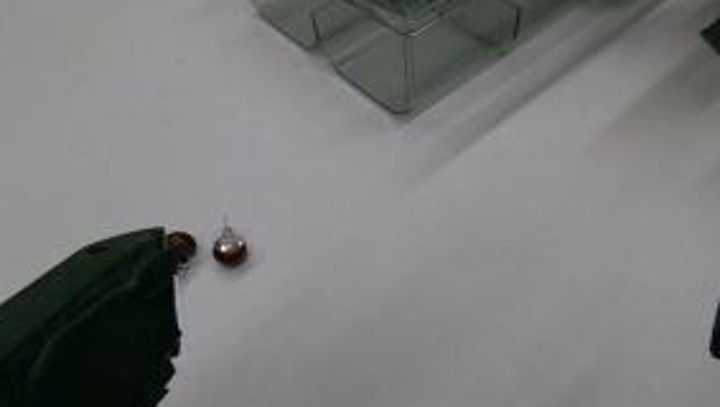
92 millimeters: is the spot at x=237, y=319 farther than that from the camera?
Yes.
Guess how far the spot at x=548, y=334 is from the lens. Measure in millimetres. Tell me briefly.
Estimated at 168 millimeters.
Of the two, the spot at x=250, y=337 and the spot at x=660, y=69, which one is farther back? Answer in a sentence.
The spot at x=660, y=69 sits farther back.
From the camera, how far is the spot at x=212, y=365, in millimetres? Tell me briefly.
Close to 176 millimeters.
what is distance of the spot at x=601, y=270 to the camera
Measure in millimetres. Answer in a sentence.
That's 179 millimeters.
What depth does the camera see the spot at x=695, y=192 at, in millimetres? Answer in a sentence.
The spot at x=695, y=192 sits about 193 millimeters away.
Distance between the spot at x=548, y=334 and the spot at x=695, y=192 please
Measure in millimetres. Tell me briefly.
About 82 millimeters, straight-line.
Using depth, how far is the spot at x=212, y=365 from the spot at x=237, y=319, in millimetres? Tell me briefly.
Roughly 17 millimeters.
